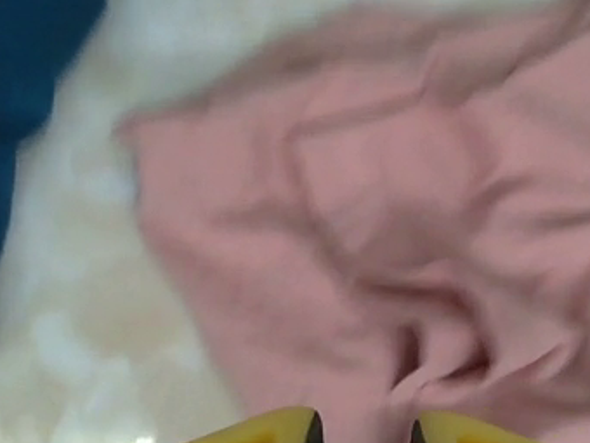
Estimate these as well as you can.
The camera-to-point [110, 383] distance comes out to 23.0 centimetres.
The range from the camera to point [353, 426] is 23.3 centimetres.
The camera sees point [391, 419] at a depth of 23.2 centimetres.
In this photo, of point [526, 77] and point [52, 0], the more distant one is point [526, 77].
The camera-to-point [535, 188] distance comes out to 25.2 centimetres.
